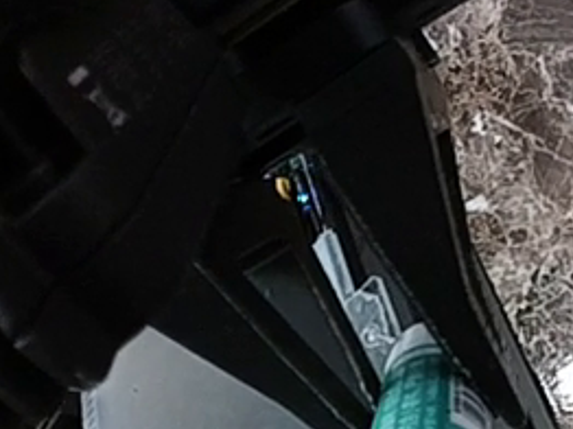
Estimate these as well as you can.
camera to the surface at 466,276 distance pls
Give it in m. Close to 0.131 m.
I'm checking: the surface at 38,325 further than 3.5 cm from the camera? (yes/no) yes
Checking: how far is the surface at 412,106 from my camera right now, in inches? 4.7 in, roughly.
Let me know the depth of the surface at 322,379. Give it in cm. Maybe 14.3 cm.
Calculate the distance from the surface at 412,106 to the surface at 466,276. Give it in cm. I get 3.3 cm.
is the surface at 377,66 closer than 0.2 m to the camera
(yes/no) yes
